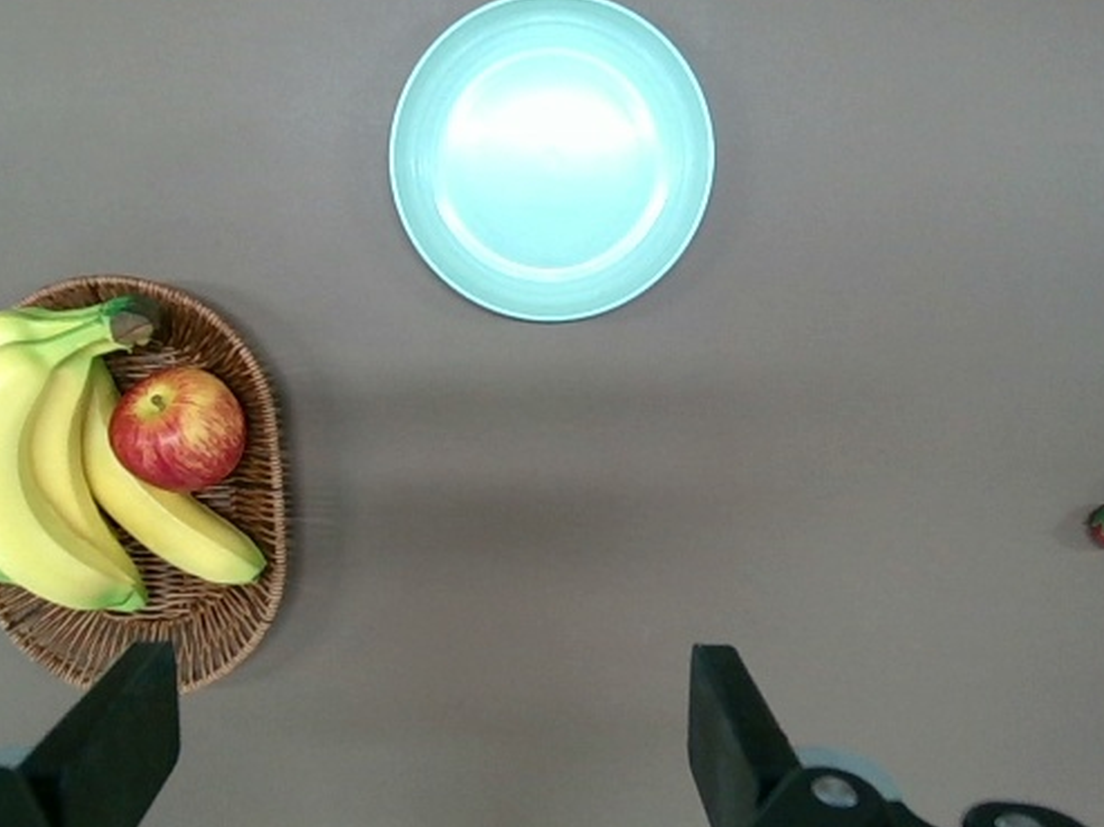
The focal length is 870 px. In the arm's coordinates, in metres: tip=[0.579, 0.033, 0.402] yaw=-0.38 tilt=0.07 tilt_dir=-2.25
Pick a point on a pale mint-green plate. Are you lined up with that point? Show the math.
Pale mint-green plate: pixel (552, 144)
Going straight down, the gripper lands at: (488, 331)
Offset right in the picture ≈ 0.042 m
Offset up in the picture ≈ 0.118 m
Picture right, in the arm's axes = (cos(yaw), sin(yaw)) = (cos(-0.38), sin(-0.38)) = (0.929, -0.371)
Picture up, in the arm's axes = (-sin(yaw), cos(yaw)) = (0.371, 0.929)
Move = offset right × picture right + offset up × picture up = 0.042 × (0.929, -0.371) + 0.118 × (0.371, 0.929) = (0.083, 0.094) m
Target = tip + move = (0.579, 0.033) + (0.083, 0.094) = (0.662, 0.127) m
Length of the move = √(0.083² + 0.094²) = 0.125 m
Lined up (within 0.02 m)? 0.125 ≥ 0.02, so no
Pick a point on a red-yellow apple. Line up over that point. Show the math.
Red-yellow apple: pixel (178, 424)
Going straight down, the gripper lands at: (488, 331)
Offset right in the picture ≈ -0.179 m
Offset up in the picture ≈ -0.040 m
Picture right, in the arm's axes = (cos(yaw), sin(yaw)) = (cos(-0.38), sin(-0.38)) = (0.929, -0.371)
Picture up, in the arm's axes = (-sin(yaw), cos(yaw)) = (0.371, 0.929)
Move = offset right × picture right + offset up × picture up = -0.179 × (0.929, -0.371) + (-0.040) × (0.371, 0.929) = (-0.181, 0.029) m
Target = tip + move = (0.579, 0.033) + (-0.181, 0.029) = (0.398, 0.062) m
Length of the move = √((-0.181)² + 0.029²) = 0.183 m
Lined up before the move (within 0.02 m)? 0.183 ≥ 0.02, so no
